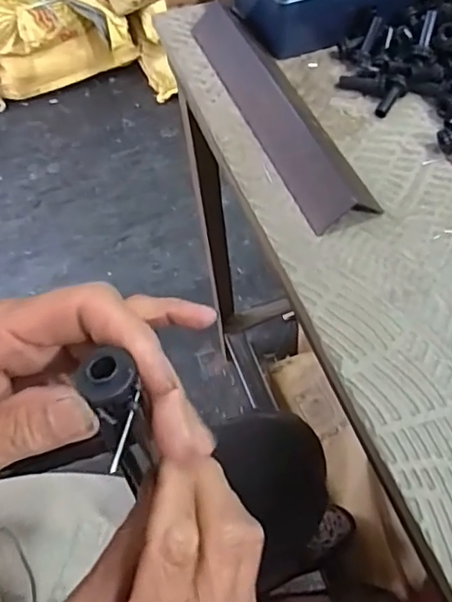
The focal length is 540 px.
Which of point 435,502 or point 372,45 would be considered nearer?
point 435,502

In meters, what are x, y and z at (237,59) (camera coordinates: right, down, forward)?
(0.009, -0.191, 0.402)

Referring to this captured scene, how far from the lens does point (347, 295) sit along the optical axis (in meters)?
0.325

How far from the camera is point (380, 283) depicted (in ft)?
1.078

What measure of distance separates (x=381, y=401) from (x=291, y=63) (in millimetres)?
292

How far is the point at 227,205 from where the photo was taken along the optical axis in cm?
140.4

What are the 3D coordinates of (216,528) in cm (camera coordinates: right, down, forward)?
(-0.2, 8.1, 21.5)

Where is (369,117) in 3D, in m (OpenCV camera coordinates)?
(0.113, -0.145, 0.398)

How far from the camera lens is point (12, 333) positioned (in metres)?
0.195

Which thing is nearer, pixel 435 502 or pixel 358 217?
pixel 435 502

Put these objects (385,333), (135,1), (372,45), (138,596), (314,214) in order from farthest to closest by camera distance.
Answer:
(135,1), (372,45), (314,214), (385,333), (138,596)

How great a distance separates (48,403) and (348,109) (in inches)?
12.74

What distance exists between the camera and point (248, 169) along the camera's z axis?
1.238 ft

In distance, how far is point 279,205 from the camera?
360 millimetres

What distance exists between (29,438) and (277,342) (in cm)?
103.9

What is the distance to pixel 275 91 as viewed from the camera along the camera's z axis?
14.60 inches

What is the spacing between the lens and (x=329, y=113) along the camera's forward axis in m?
0.402

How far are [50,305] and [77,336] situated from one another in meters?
0.015

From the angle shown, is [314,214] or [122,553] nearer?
[122,553]

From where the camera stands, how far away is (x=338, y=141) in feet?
1.270

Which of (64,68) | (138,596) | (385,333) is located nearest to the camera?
(138,596)

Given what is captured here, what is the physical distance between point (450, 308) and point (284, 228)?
0.116m

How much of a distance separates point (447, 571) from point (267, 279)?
1.042m
